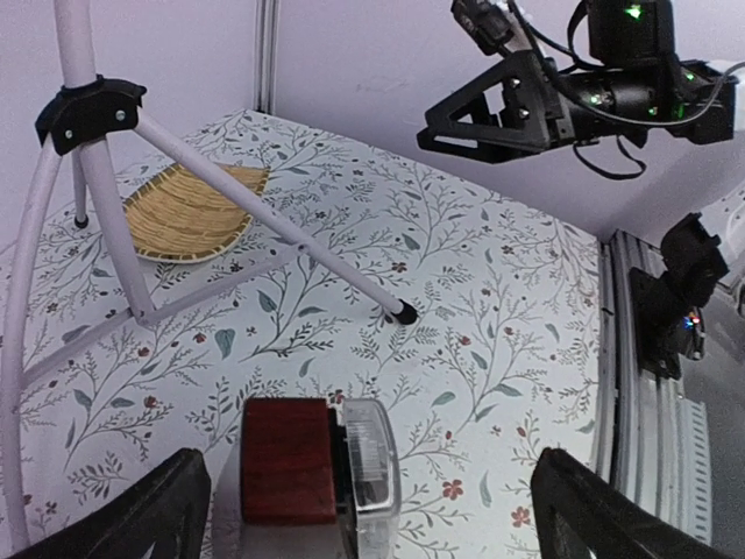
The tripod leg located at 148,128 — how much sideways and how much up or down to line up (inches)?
4.9 inches left, 3.1 inches up

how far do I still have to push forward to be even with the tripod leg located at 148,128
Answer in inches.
5.6 inches

